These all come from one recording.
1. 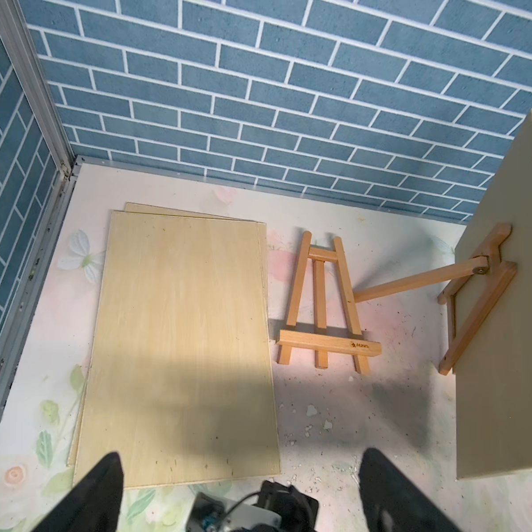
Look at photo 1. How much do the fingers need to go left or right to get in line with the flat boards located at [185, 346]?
Left 0.097 m
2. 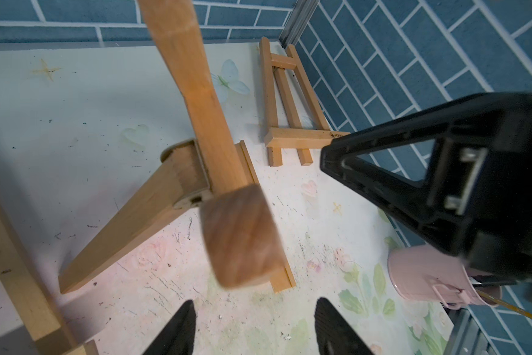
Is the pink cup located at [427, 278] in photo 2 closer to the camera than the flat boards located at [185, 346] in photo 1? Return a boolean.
True
